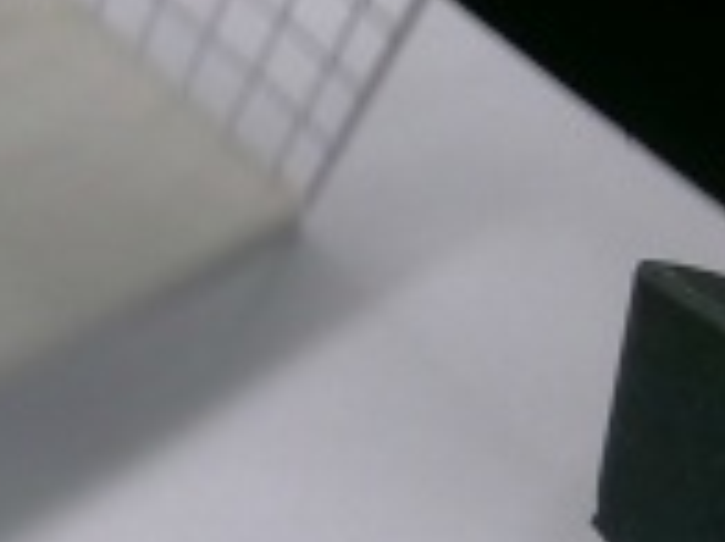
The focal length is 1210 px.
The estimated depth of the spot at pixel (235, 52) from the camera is 543 mm.
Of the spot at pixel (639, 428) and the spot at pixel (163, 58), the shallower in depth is the spot at pixel (639, 428).
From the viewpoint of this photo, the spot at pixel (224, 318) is 416 mm away.
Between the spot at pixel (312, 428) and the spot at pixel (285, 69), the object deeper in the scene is the spot at pixel (285, 69).
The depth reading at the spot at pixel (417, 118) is 571 mm.
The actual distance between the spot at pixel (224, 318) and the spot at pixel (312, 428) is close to 51 mm.
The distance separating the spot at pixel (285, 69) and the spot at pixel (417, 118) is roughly 66 mm.
